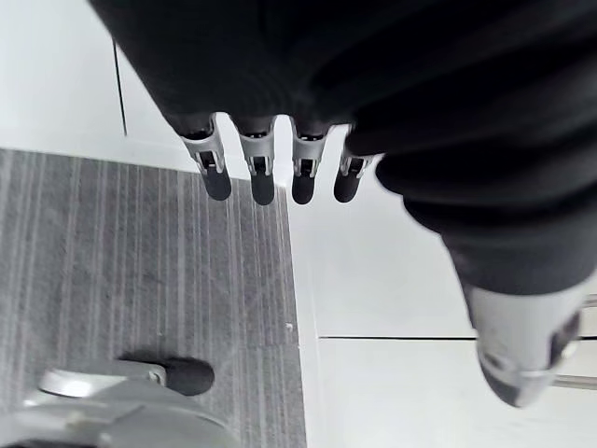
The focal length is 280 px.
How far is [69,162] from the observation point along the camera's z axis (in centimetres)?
58.6

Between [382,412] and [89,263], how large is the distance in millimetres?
589

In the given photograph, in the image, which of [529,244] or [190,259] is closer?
[529,244]

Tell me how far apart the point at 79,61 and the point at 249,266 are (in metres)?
0.469

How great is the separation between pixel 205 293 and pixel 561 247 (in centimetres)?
64.4

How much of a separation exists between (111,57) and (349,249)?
0.450 m

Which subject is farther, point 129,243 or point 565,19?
point 129,243

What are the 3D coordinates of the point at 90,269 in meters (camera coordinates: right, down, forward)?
(-0.419, 0.074, 0.553)

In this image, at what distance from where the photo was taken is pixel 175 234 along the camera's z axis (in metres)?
0.635

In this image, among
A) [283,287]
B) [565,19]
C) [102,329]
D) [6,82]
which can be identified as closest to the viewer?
[565,19]

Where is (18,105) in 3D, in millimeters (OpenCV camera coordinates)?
(-461, -203, 448)

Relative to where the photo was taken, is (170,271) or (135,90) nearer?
(135,90)

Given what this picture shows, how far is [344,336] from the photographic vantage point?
513 mm

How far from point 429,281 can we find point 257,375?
0.458 meters

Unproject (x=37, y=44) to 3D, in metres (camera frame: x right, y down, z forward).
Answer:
(-0.339, -0.237, 0.351)

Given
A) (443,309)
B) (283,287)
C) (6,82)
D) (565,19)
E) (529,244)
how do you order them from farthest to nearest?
1. (283,287)
2. (6,82)
3. (443,309)
4. (529,244)
5. (565,19)

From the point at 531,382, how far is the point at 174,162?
2.280 feet

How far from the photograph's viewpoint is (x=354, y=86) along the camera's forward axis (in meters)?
0.060

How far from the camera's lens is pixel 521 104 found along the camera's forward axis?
1.86 inches

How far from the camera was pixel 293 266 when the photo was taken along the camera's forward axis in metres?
0.733

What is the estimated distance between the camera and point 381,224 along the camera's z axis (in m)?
0.434

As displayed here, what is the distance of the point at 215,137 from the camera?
119mm

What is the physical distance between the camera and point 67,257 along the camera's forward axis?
1.781 feet
